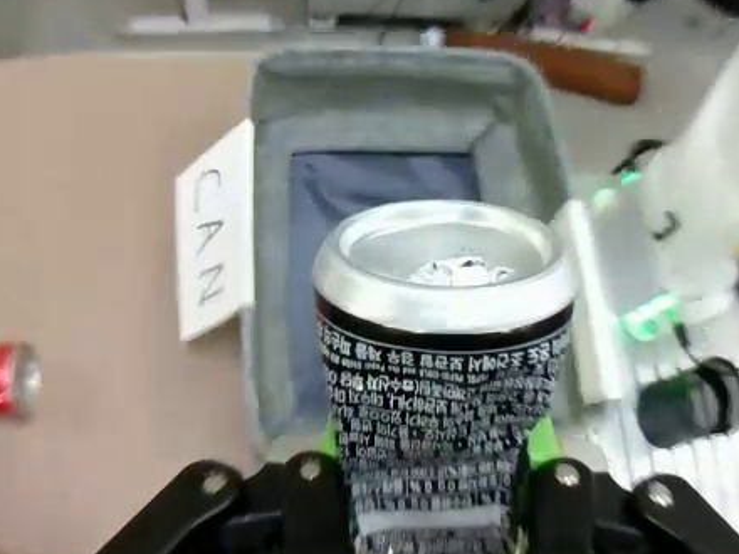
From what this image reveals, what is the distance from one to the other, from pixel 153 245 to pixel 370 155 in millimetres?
191

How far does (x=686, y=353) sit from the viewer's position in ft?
2.024

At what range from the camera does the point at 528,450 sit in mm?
114

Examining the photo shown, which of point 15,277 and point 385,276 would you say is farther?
point 15,277

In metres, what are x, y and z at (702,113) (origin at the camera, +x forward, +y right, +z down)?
(0.438, 0.275, -0.134)

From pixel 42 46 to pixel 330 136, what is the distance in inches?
54.87

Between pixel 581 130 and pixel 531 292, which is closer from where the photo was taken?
pixel 531 292

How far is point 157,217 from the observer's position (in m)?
0.463

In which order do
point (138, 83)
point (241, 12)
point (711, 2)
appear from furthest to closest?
point (711, 2)
point (241, 12)
point (138, 83)

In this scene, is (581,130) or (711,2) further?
(711,2)

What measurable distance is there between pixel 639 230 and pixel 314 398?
340 mm

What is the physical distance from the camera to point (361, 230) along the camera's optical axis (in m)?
0.117

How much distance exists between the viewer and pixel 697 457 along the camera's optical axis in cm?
59.7

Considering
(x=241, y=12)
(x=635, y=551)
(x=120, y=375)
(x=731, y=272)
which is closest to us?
(x=635, y=551)

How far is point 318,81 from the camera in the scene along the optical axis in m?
0.445

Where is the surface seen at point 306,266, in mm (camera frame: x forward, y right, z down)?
(456, -47, -8)

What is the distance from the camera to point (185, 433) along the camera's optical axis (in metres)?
0.405

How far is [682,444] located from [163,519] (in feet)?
2.061

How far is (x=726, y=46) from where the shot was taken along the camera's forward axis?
6.439 ft

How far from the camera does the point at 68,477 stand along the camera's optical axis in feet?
1.246

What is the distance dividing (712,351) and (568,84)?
1.263 m

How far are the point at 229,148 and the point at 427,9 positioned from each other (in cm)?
136.2

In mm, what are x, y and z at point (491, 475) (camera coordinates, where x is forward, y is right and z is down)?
(114, 24, 39)
